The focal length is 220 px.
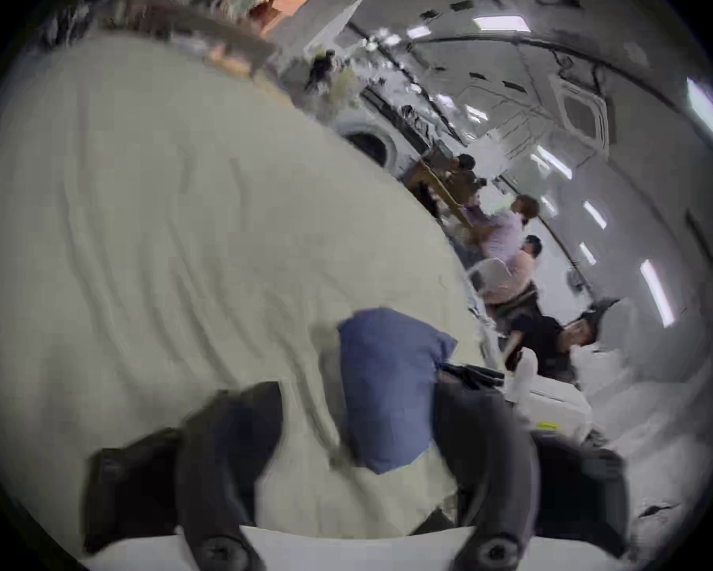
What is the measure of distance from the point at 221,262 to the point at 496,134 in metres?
7.765

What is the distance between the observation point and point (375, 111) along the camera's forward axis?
0.985 meters

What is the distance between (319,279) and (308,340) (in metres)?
0.075

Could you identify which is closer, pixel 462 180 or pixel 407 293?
pixel 407 293

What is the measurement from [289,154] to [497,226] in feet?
5.118

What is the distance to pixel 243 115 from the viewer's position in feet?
1.042

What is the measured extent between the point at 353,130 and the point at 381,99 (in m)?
0.246

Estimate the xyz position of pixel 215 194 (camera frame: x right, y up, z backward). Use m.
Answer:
(-0.145, 0.093, -0.188)

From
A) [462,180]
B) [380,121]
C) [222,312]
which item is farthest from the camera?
[462,180]

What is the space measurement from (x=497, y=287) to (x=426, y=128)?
1.343 meters

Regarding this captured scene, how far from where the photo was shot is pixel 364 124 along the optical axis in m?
1.048

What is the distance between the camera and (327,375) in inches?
7.42

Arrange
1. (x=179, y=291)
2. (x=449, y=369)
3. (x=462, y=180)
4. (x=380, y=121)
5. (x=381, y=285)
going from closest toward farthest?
1. (x=179, y=291)
2. (x=449, y=369)
3. (x=381, y=285)
4. (x=380, y=121)
5. (x=462, y=180)

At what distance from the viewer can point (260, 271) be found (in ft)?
0.627

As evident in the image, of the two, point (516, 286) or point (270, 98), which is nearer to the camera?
point (270, 98)

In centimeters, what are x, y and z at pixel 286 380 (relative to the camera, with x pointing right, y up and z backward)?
(-5.4, -7.4, -16.0)

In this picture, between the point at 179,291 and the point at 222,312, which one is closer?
the point at 179,291

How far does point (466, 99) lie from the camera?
517.4cm

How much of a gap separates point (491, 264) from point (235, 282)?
5.174ft

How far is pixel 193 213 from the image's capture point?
160mm

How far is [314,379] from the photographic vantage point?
0.177 m

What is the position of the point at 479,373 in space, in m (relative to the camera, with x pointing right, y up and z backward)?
(0.177, -0.126, -0.275)

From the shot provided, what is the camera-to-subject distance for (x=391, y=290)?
0.359 meters
